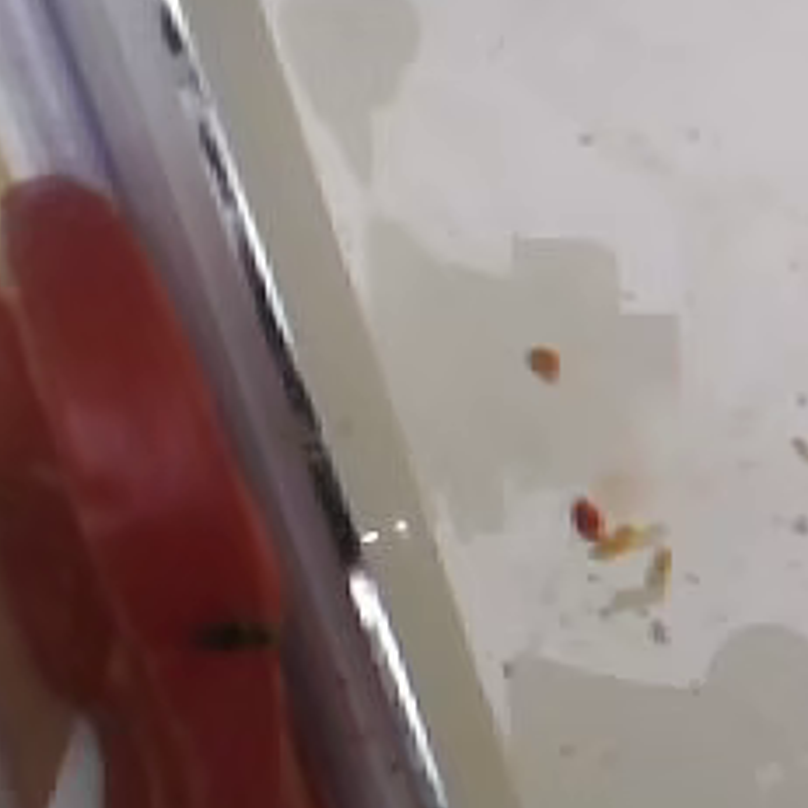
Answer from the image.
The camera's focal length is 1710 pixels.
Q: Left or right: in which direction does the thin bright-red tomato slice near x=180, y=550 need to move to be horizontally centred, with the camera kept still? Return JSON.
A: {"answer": "right"}
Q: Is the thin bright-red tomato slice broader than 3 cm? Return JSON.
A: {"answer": false}
